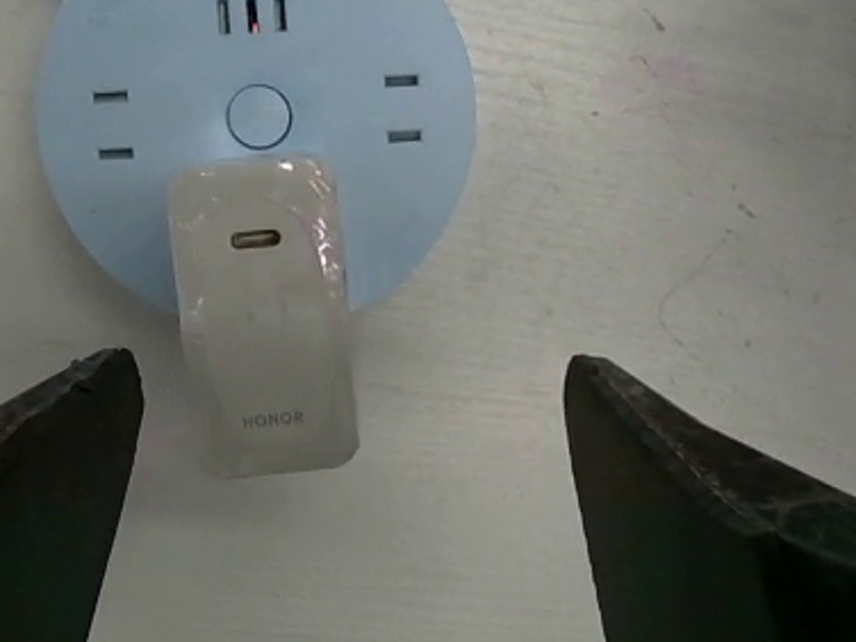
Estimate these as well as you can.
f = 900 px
<question>Is the white charger plug left or right of the gripper, and by how much? Give it in centimetres.</question>
<answer>left: 1.5 centimeters</answer>
<question>What's the forward offset of the round pale-blue socket from the fingertips along the tool axis? Give it in centimetres.</question>
<answer>8.2 centimeters</answer>
